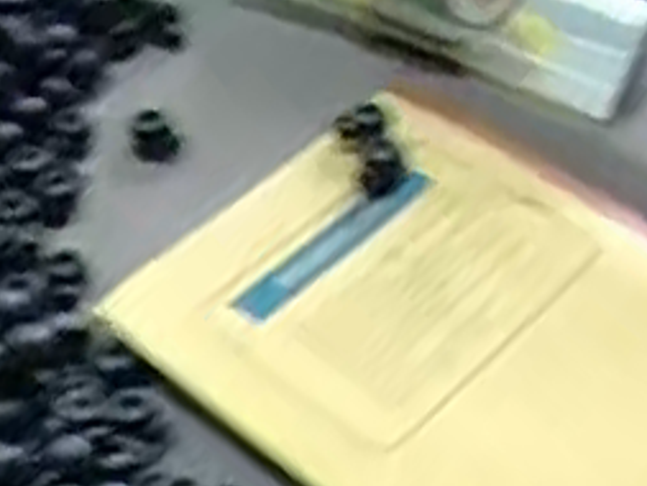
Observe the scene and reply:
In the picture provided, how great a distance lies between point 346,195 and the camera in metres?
0.499

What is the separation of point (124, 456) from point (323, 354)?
67mm

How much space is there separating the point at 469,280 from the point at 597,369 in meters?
0.053

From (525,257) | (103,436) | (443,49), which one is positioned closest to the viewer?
(103,436)

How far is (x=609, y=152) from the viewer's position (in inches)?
20.15

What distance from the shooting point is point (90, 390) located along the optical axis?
460 millimetres

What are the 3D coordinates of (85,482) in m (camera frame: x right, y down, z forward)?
(-0.065, 0.065, 0.430)

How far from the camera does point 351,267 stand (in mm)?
489

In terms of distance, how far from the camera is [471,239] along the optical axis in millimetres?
497

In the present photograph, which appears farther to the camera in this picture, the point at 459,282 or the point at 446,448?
the point at 459,282

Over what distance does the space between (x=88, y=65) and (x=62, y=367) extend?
0.424 feet

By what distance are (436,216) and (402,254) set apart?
19 mm

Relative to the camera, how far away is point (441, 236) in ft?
1.639

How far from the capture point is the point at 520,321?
0.466 meters

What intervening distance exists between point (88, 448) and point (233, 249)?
0.085 metres

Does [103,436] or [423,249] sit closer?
[103,436]

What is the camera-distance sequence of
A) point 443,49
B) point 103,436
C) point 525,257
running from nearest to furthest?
1. point 103,436
2. point 525,257
3. point 443,49

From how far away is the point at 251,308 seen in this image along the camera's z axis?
475mm

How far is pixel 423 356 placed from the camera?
463 mm

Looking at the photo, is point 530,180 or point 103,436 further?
point 530,180

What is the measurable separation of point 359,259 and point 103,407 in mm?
95

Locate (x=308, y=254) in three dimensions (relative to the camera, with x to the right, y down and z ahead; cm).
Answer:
(-0.5, 0.4, 48.4)

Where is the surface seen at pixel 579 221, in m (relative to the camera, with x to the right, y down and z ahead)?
(0.082, -0.007, 0.497)
